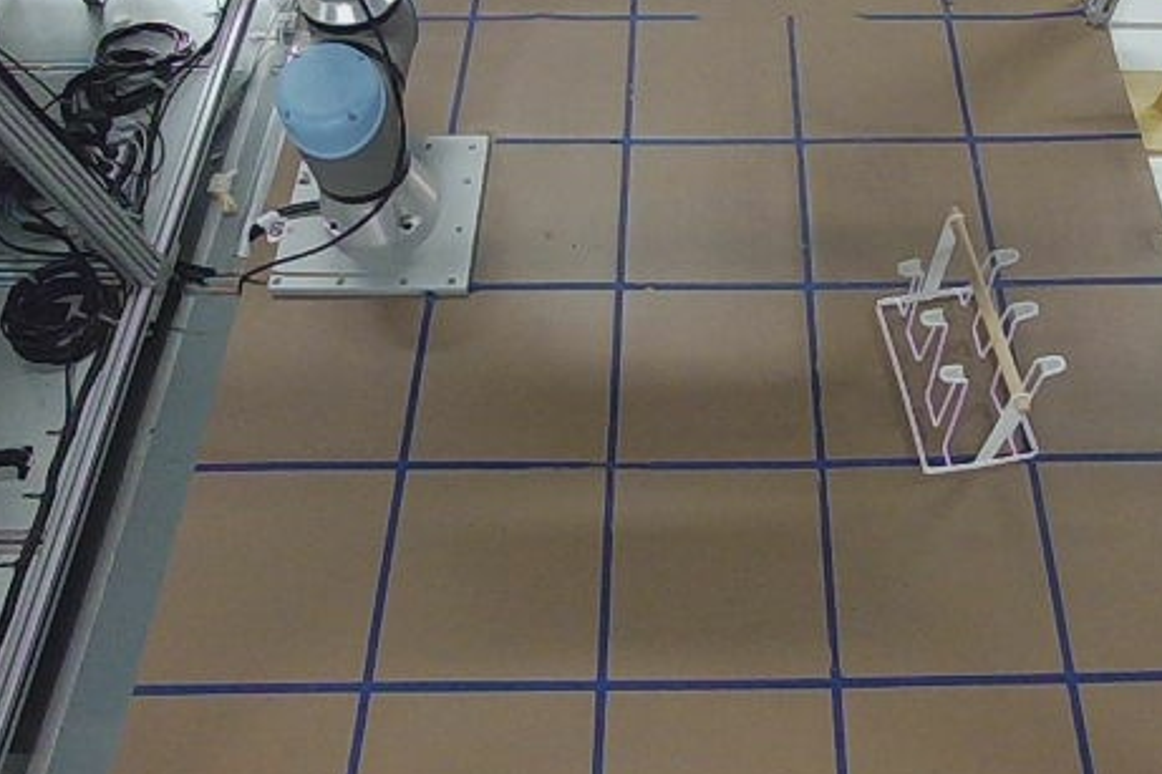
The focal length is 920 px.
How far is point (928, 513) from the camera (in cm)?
103.1
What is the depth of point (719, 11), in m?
1.43
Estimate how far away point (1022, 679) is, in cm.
94.5
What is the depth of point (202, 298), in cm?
212.7
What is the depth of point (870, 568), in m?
1.00
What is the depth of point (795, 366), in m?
1.12
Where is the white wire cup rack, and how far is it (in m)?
(951, 329), 1.146 m
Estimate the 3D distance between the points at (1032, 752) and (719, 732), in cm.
30.9
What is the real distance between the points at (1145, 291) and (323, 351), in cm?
102.9
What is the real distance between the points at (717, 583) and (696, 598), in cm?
2.7
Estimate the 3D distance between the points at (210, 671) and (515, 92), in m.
0.83
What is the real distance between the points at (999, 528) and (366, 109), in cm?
84.2
